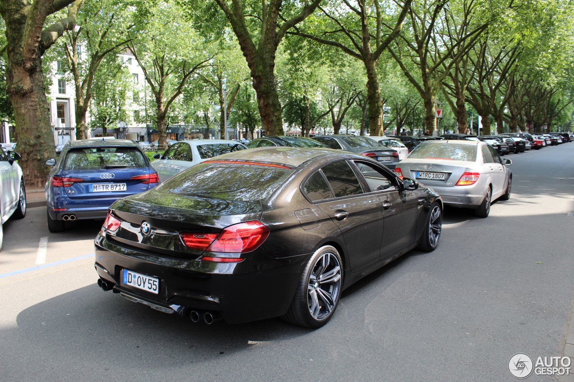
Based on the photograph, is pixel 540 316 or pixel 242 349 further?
pixel 540 316

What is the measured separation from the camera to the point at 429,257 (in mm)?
5895

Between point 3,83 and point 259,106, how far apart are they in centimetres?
2142

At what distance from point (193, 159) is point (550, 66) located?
32.9 meters

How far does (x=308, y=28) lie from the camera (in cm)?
2283

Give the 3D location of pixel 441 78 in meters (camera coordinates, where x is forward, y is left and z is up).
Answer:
(28.19, -9.73, 7.07)

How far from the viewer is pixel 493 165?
30.4ft

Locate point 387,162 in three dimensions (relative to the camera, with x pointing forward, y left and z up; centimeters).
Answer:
(1378, -308, 87)

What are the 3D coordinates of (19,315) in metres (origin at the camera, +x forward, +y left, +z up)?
(3.92, 2.34, -1.09)

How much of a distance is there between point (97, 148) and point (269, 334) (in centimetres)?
498

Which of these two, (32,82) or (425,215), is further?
(32,82)

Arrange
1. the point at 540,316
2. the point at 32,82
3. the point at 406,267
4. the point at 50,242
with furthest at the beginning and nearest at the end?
the point at 32,82
the point at 50,242
the point at 406,267
the point at 540,316

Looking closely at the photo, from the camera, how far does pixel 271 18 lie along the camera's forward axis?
50.0ft

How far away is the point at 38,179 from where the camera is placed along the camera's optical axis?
466 inches

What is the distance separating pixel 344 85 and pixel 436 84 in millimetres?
19358

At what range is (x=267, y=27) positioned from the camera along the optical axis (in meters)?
15.3

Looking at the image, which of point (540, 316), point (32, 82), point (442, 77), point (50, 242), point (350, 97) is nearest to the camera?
point (540, 316)

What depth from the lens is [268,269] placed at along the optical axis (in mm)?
3291

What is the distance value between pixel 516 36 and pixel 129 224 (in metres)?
24.7

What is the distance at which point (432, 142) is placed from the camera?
32.3 ft

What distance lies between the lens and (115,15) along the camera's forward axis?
945 inches

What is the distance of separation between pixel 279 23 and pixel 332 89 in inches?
1154
